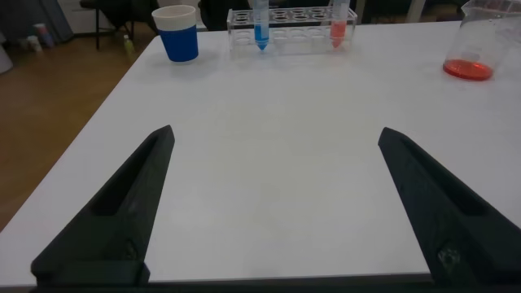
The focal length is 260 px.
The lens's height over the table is 223 mm.
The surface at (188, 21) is 78 mm above the table.
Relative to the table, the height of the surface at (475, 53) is 45 mm.
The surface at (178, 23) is 79 mm above the table.
